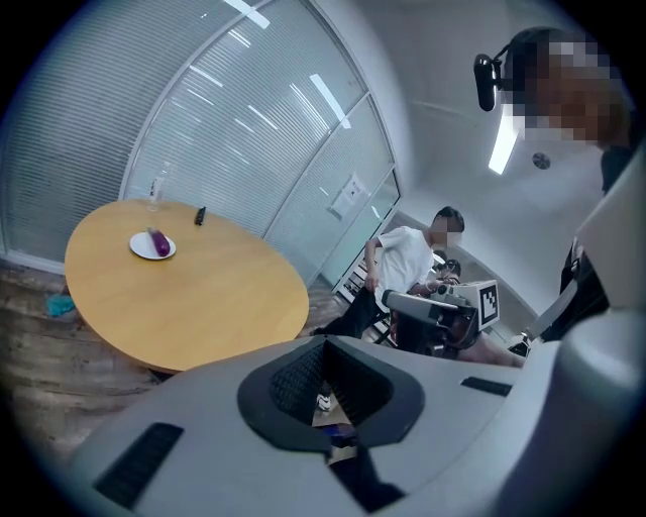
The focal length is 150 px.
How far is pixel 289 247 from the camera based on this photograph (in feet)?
5.19

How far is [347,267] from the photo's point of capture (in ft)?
9.27

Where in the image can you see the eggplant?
[158, 243]

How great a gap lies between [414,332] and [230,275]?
565 millimetres

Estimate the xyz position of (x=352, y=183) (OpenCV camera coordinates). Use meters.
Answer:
(0.329, -0.856, 1.596)

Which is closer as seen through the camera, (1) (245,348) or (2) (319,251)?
(1) (245,348)

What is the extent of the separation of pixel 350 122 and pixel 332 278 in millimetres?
2275

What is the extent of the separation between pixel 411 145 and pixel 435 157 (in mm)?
659

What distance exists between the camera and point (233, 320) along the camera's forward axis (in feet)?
1.16

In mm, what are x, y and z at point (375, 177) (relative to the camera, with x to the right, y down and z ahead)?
(681, -1066, 1782)

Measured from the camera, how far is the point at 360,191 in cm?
177.1

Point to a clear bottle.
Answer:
[154, 192]

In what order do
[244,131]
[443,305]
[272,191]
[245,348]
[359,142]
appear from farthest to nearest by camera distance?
1. [359,142]
2. [272,191]
3. [244,131]
4. [245,348]
5. [443,305]

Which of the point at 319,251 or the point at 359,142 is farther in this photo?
the point at 319,251

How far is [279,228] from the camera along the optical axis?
1356 millimetres

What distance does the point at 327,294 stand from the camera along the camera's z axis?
283.3 centimetres

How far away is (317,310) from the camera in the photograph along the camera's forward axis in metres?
2.14

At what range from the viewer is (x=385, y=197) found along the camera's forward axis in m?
2.31

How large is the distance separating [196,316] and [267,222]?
107.0cm
